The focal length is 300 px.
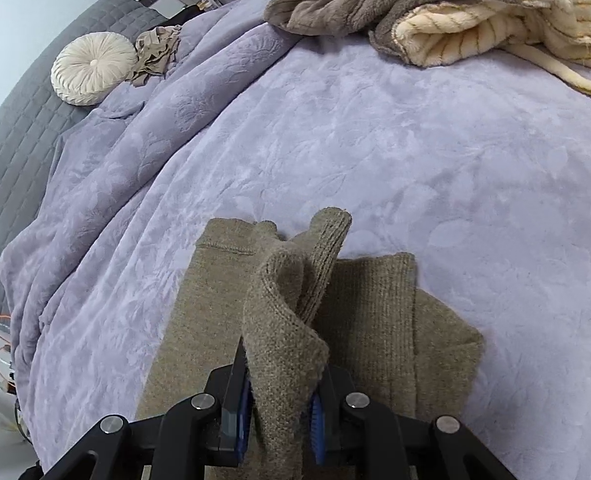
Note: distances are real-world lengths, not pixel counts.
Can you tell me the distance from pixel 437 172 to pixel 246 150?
0.692ft

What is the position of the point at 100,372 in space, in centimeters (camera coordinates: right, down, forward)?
(-26.3, 17.5, 31.5)

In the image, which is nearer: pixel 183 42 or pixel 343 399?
pixel 343 399

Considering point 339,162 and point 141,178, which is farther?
point 141,178

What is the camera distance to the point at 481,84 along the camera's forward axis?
195 millimetres

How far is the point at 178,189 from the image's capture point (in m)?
0.368

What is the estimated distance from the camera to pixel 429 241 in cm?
17.5

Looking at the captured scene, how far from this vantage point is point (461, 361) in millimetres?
130

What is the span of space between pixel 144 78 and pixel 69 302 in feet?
2.482

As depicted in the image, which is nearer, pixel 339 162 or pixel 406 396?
pixel 406 396

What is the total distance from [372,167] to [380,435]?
0.197m

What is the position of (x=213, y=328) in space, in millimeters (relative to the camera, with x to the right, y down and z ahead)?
(-60, 65, 208)

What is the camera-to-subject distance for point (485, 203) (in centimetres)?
15.9

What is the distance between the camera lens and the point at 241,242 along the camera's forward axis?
237mm

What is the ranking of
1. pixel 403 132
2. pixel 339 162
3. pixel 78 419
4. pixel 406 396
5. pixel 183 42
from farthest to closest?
pixel 183 42 → pixel 78 419 → pixel 339 162 → pixel 403 132 → pixel 406 396

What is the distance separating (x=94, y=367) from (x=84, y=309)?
134mm

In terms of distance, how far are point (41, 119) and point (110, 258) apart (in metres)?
0.960

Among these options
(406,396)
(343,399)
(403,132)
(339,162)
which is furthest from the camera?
(339,162)

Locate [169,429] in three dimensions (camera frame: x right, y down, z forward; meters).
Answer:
(-0.032, 0.048, 0.060)

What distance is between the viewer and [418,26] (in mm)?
208

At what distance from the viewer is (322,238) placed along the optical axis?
14.4 centimetres

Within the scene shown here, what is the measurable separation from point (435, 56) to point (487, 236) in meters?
0.195

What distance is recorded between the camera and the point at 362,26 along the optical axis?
28.5 centimetres
